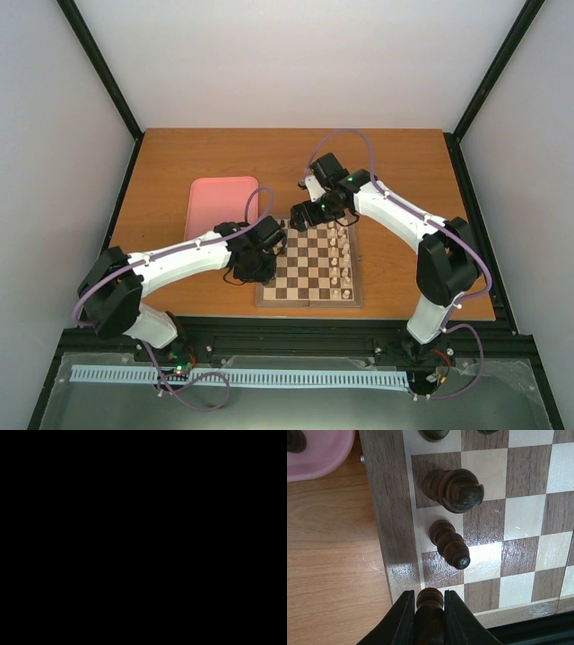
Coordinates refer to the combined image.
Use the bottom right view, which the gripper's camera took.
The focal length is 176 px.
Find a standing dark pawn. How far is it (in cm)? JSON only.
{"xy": [449, 547], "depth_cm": 8.4}
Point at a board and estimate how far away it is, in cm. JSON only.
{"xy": [388, 519], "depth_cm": 10.9}
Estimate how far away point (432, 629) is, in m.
0.078
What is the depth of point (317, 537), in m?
0.129
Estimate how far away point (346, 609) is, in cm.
15.3
